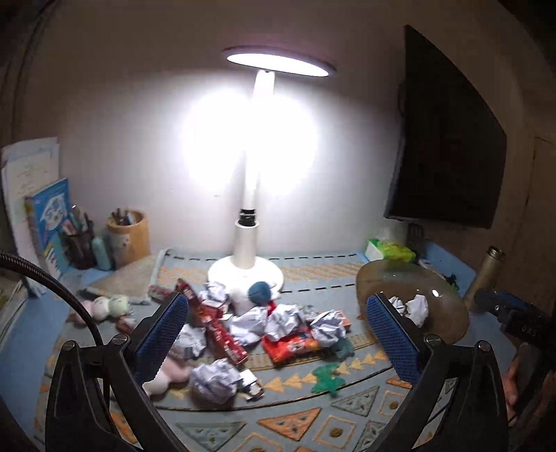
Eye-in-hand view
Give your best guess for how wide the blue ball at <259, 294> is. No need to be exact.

A gripper closing on the blue ball at <259, 294> needs an opening of about 4 cm.

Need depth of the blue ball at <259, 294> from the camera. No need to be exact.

The image puts the blue ball at <259, 294> at a depth of 32 cm.

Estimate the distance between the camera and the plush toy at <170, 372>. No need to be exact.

Relative to the camera, the plush toy at <170, 372> sits at a depth of 21 cm.

